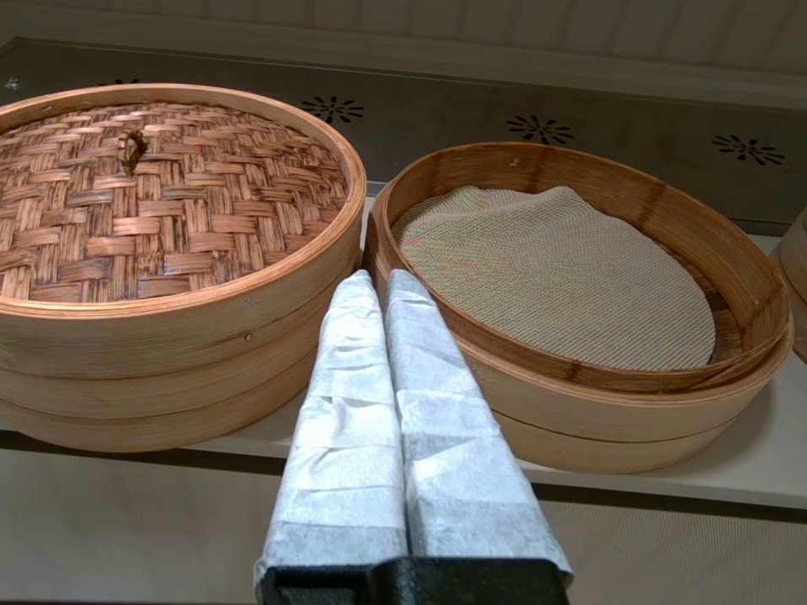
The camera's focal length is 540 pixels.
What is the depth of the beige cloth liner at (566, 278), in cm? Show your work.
Actual size ≈ 22.7 cm
Edges: (426, 200), (708, 357)
Size in pixels = √((708 - 426)² + (357 - 200)²) = 323 px
Distance = focal length × actual size / size in pixels = 540 × 22.7 / 323 = 38.0 cm
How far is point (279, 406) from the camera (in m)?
0.331
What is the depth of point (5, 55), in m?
0.747
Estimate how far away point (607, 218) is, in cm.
44.9
